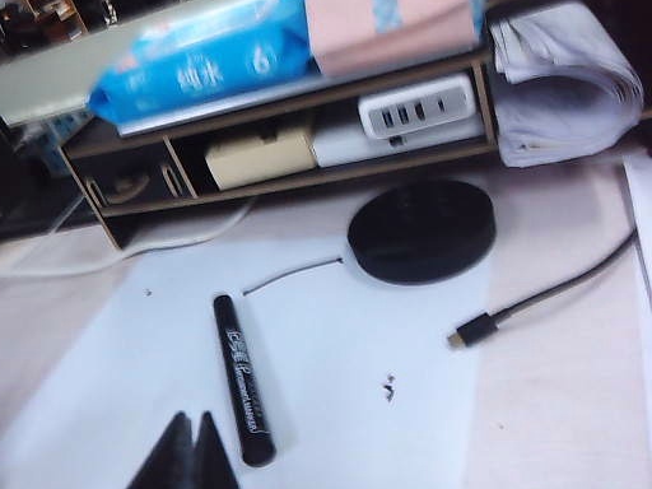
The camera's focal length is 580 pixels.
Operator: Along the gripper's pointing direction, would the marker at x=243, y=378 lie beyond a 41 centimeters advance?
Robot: no
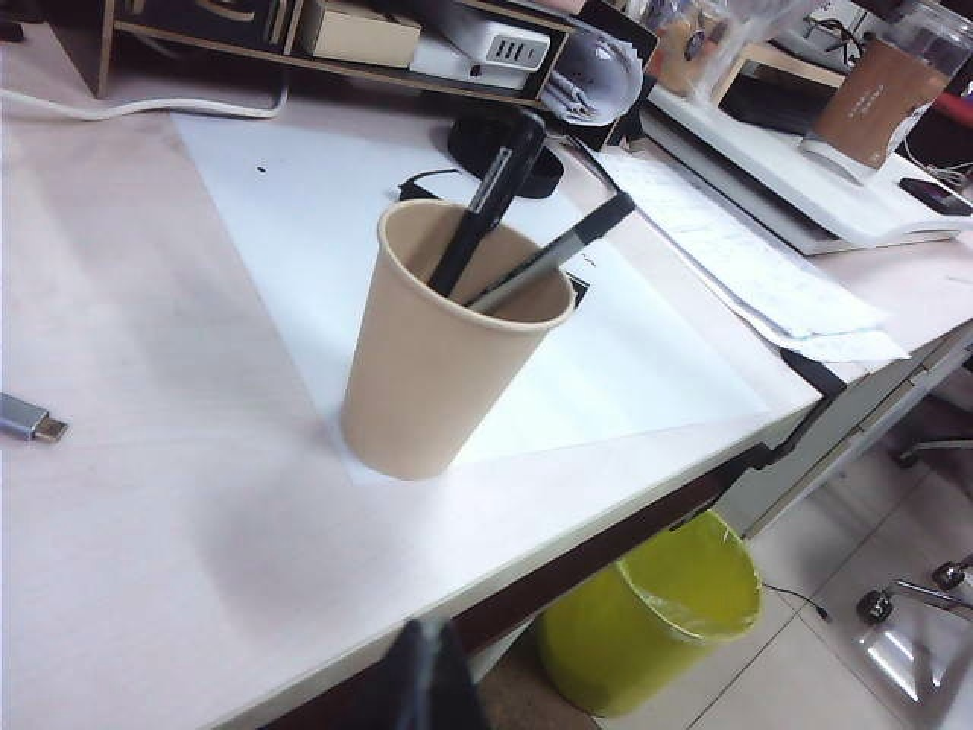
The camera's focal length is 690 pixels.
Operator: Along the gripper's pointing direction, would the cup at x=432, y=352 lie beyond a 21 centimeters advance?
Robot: no
